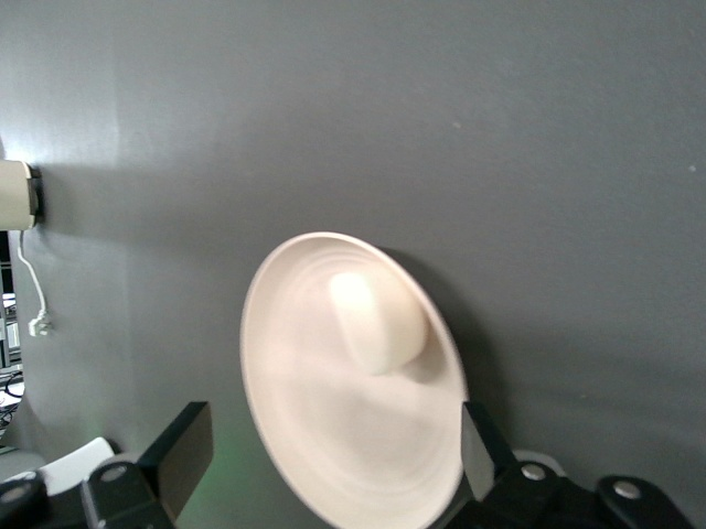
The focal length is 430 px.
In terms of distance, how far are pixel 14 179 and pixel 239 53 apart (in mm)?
743

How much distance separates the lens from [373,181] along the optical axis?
0.27m

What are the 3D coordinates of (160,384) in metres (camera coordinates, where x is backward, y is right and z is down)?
(-0.519, -0.239, 0.144)

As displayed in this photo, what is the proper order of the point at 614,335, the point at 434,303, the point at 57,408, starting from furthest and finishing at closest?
the point at 57,408 → the point at 434,303 → the point at 614,335

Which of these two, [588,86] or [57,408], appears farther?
[57,408]

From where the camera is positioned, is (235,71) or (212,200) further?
(212,200)

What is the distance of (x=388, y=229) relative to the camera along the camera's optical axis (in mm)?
270

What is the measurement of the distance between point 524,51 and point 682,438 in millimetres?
188

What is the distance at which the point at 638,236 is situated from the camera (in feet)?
0.60

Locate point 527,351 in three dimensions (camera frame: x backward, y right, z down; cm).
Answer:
(-21.9, 8.8, 4.4)

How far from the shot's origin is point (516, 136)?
0.21 m

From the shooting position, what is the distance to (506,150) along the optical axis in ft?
0.71

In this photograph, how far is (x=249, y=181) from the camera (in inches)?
14.14

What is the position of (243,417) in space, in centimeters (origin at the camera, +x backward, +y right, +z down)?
(-40.3, -10.7, 14.3)

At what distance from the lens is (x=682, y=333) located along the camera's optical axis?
175 millimetres

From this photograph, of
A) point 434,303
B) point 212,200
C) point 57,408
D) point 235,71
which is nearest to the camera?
point 434,303

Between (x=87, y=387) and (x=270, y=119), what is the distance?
0.64 m

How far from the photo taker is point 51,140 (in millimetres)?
727

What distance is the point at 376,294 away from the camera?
0.24 m

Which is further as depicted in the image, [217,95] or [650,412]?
[217,95]

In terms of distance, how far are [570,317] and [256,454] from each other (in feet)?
1.02

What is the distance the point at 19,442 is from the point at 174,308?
112.2 centimetres

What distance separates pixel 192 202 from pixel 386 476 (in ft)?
1.01
